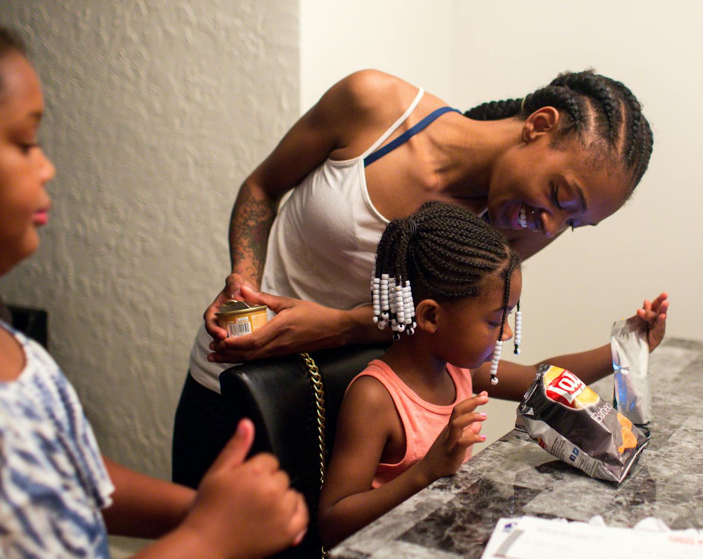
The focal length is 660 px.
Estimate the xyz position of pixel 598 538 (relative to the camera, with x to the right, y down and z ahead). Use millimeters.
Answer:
(271, 283, 728)

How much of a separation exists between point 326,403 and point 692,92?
1638 millimetres

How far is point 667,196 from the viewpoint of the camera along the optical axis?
2.12m

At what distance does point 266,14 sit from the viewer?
1.95 m

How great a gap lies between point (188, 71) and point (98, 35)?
0.42 metres

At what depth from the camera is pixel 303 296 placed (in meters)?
1.33

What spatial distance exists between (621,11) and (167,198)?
1604 millimetres

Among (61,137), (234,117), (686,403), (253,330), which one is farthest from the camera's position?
(61,137)

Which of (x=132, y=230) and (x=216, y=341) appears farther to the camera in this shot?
(x=132, y=230)

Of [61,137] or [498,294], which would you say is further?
[61,137]

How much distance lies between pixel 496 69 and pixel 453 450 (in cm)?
178

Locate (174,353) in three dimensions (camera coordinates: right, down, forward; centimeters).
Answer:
(-64, 27, 239)

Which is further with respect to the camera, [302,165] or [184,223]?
[184,223]

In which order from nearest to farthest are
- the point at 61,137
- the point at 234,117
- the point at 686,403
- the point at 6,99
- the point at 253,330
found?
the point at 6,99
the point at 253,330
the point at 686,403
the point at 234,117
the point at 61,137

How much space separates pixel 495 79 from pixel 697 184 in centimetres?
76

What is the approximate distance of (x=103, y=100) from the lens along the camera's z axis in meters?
2.35

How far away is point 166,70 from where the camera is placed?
7.17ft

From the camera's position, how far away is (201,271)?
2275mm

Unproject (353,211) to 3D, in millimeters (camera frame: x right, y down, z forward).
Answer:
(3, -125, 1226)

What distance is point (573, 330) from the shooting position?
2340 mm

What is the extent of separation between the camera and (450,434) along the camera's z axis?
0.88 metres

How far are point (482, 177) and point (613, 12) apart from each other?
1.23 metres

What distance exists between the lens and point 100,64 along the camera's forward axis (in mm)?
2318
